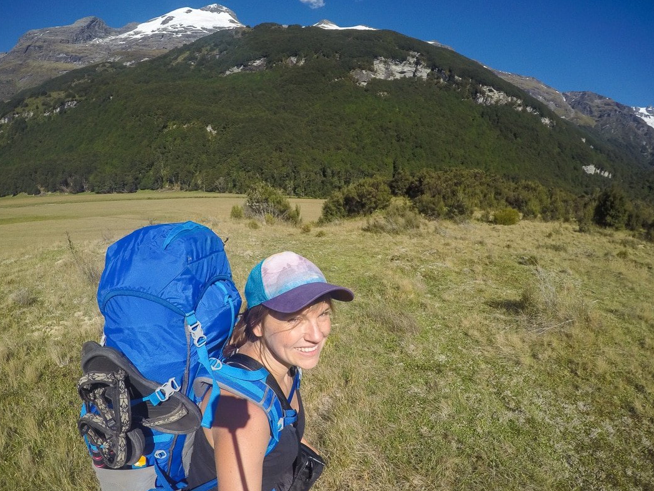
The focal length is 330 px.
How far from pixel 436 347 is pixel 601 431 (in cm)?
195

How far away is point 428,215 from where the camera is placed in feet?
62.3

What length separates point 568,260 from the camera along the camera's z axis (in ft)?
32.0

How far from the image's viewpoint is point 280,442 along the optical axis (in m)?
1.42

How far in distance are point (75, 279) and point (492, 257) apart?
10644 mm

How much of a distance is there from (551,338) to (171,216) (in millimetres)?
26149

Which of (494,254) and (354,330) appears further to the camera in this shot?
(494,254)

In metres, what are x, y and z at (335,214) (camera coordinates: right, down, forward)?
(0.50, -2.02, 21.86)

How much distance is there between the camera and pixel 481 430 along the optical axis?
3304mm

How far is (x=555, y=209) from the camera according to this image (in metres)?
22.2

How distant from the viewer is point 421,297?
21.8ft

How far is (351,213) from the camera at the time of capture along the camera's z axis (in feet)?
70.5

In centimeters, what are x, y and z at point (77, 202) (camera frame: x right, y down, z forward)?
(-4457, -756, 5737)

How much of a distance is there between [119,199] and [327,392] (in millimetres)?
69779

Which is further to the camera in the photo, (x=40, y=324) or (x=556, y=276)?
(x=556, y=276)

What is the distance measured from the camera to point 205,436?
4.40ft

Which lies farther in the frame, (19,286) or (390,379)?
(19,286)

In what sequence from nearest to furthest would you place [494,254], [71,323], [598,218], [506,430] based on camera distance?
[506,430] → [71,323] → [494,254] → [598,218]

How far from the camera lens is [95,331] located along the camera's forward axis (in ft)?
16.0

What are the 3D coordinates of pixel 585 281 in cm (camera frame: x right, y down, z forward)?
(616, 89, 800)

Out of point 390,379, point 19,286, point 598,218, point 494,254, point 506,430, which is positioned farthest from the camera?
point 598,218

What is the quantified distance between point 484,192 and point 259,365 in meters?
25.3

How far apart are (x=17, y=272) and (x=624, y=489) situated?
11.6 metres
